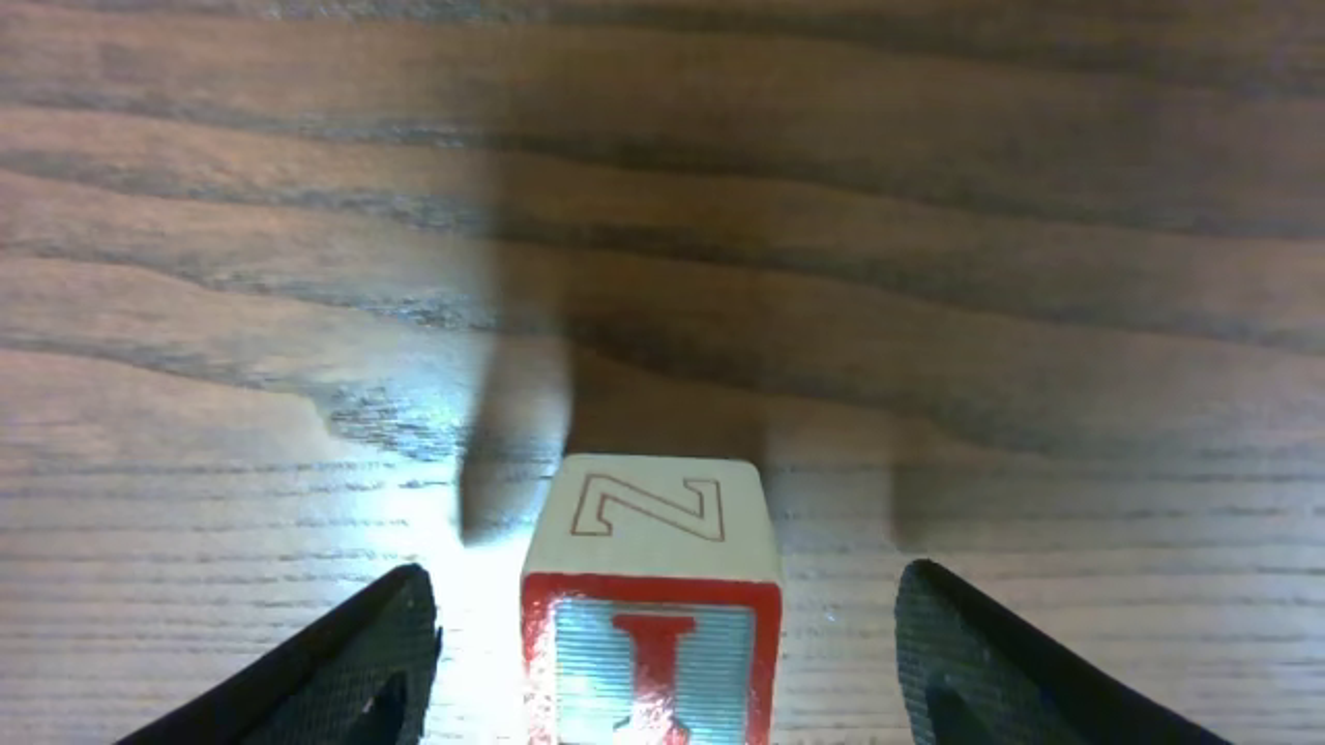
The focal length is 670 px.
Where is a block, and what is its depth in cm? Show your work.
Location: (651, 582)
Edge pixels: (522, 600), (781, 600)
Size in the image = 781 - 522 = 259 px
Real size: about 2.9 cm
Distance from the camera = focal length * real size / size in the image = 670 * 2.9 / 259 = 7.5 cm
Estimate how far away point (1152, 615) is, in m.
0.108
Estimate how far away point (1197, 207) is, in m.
0.089
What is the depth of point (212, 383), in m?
0.100
